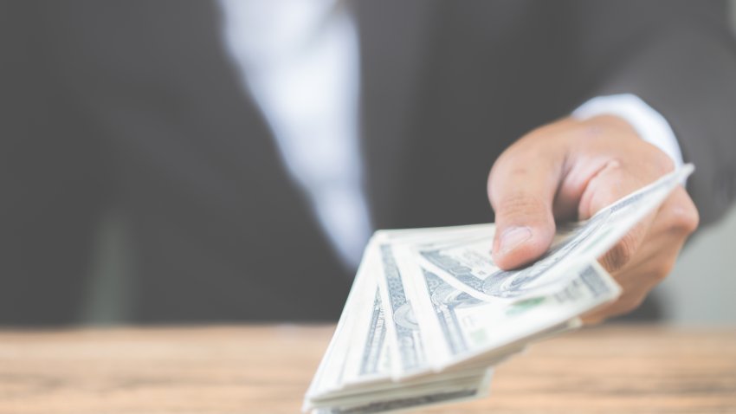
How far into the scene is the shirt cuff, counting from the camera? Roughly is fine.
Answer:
around 41 cm
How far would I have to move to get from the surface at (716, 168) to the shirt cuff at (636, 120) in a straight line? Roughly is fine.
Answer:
around 6 cm
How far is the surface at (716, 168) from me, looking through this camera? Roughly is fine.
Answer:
around 43 cm
